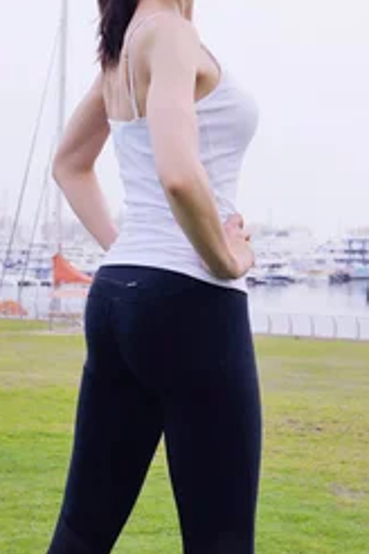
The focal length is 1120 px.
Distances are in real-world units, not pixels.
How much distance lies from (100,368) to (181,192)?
485 millimetres

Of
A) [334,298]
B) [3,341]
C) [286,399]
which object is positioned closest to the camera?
[286,399]

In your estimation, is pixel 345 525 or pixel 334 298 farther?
pixel 334 298

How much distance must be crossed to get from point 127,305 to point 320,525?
349 centimetres

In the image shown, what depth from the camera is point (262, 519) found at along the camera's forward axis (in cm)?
556

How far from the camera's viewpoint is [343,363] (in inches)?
796

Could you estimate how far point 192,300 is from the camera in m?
2.19

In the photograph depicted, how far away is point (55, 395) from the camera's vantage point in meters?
11.5

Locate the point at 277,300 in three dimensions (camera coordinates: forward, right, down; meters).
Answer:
(68.88, 5.78, 1.46)

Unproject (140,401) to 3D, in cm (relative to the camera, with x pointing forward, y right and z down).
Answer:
(234, -9, 26)

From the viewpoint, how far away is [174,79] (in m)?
2.14

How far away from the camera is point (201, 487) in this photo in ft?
7.41

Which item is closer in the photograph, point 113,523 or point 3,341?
point 113,523

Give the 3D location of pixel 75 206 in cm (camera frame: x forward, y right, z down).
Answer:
(280, -27, -18)

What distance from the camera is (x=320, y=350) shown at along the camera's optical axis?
2371 centimetres

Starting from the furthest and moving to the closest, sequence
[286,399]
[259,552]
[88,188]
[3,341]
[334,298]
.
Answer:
[334,298]
[3,341]
[286,399]
[259,552]
[88,188]

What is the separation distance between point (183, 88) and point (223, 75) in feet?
0.54

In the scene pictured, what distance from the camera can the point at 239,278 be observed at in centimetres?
222

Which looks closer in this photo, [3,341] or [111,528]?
[111,528]

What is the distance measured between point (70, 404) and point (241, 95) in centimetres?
856

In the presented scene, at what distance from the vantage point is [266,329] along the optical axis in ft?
103

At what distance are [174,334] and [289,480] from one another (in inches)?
187

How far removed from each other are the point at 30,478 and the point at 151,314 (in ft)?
15.2
